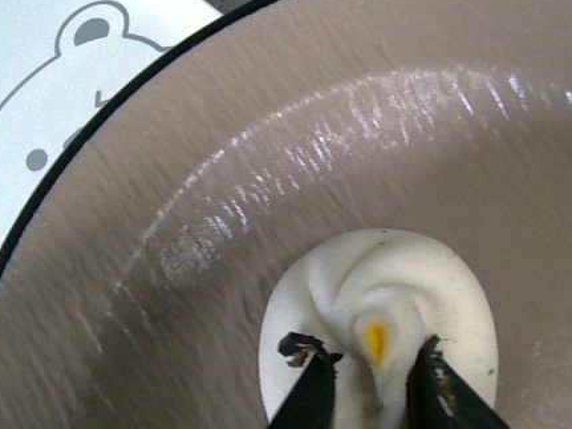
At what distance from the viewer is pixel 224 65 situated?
0.466 ft

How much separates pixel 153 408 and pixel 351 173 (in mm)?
78

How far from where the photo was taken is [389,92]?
13.8cm

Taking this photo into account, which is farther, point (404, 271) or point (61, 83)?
point (61, 83)

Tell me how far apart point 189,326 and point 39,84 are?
0.511ft

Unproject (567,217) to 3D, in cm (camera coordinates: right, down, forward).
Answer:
(6.6, 0.1, 12.0)

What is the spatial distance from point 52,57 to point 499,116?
7.78 inches

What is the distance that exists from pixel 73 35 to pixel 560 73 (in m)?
0.20

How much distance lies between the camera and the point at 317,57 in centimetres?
14.0

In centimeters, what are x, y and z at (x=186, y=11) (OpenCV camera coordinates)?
(-3.8, -7.7, 21.2)

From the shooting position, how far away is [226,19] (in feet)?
0.47

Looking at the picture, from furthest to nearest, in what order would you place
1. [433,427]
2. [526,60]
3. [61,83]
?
[61,83] > [526,60] > [433,427]

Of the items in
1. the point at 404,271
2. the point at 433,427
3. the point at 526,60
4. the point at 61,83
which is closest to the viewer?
the point at 433,427

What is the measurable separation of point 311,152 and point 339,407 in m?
0.07

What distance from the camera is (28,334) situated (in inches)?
5.06

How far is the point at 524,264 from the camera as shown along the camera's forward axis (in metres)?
0.12

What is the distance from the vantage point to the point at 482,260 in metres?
0.12

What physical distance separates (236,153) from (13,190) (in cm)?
12.0

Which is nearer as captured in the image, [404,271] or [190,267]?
[404,271]

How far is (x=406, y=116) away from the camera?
0.449 feet

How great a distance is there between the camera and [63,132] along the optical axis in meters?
0.22

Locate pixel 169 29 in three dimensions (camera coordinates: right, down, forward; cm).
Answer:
(-4.6, -7.3, 22.1)

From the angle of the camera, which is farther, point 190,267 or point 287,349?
point 190,267
